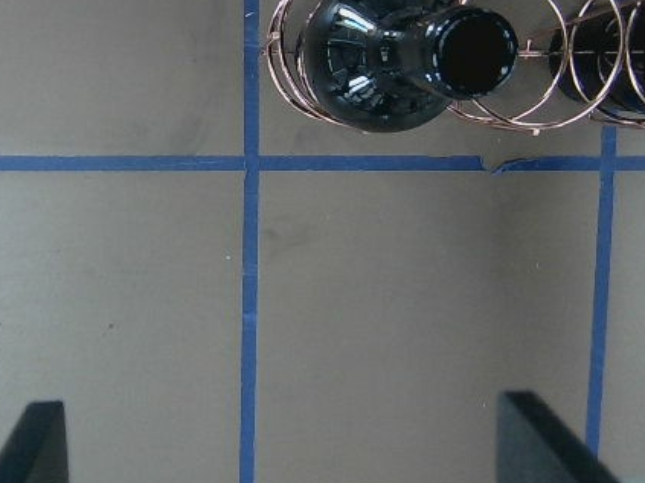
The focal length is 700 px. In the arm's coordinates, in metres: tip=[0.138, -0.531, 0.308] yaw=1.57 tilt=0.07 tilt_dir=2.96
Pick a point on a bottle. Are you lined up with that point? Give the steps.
Bottle: at (389, 47)
Spot straight below the gripper: (238, 226)
Offset right in the image ≈ 0.052 m
Offset up in the image ≈ 0.094 m
Image right, in the arm's axes = (cos(yaw), sin(yaw)) = (cos(1.57), sin(1.57)) = (0.001, 1.000)
Image up, in the arm's axes = (-sin(yaw), cos(yaw)) = (-1.000, 0.001)
Move = offset right * image right + offset up * image up = 0.052 * (0.001, 1.000) + 0.094 * (-1.000, 0.001) = (-0.094, 0.052) m
Goal = tip + move = (0.138, -0.531) + (-0.094, 0.052) = (0.044, -0.479) m
Distance to move = sqrt((-0.094)^2 + 0.052^2) = 0.107 m
Lined up (within 0.02 m)? 0.107 >= 0.02, so no
